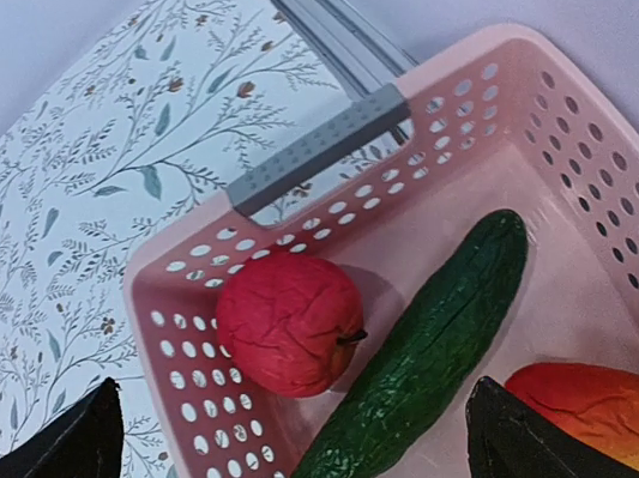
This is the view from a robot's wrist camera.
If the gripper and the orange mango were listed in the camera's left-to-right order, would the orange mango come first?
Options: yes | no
no

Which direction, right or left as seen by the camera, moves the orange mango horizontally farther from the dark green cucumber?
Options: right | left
right

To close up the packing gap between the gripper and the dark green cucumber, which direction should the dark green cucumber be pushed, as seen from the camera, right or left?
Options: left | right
left

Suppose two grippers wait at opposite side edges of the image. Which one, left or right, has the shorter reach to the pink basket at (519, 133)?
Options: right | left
right

